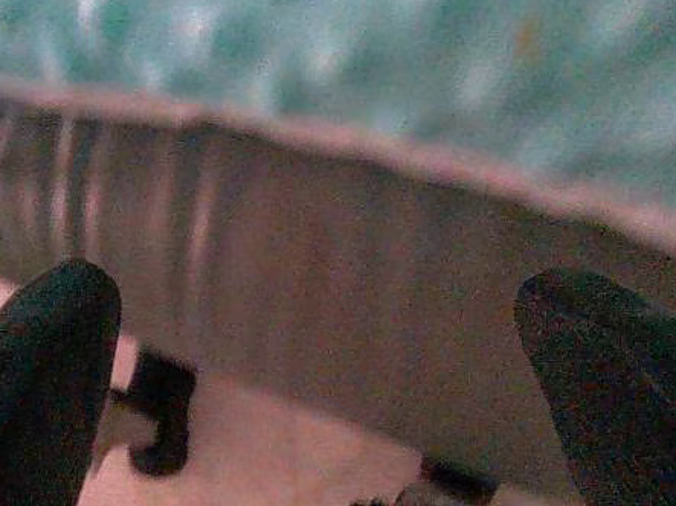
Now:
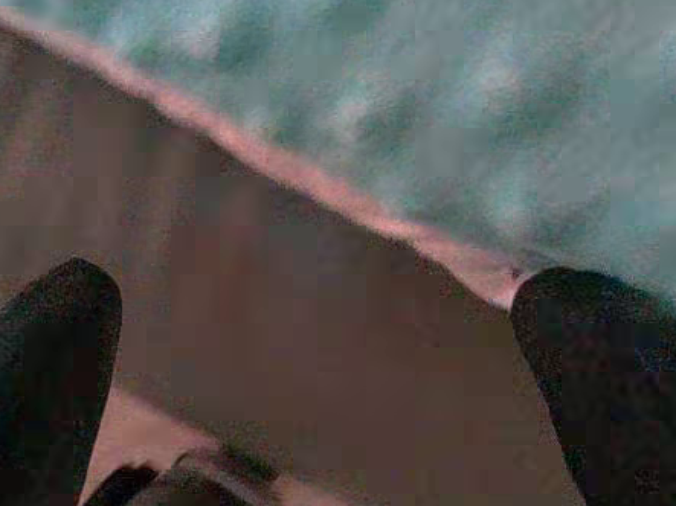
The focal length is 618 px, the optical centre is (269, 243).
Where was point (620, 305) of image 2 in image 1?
on the gripper
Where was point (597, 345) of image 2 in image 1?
on the gripper
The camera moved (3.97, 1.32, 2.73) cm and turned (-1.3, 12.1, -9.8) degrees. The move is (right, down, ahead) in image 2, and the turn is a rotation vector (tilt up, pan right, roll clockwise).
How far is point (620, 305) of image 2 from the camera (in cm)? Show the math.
In image 1: it moves with the camera, so can't triangulate
Estimated depth ~ 7.9 cm
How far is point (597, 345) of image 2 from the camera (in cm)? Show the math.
In image 1: it moves with the camera, so can't triangulate
Estimated depth ~ 7.7 cm
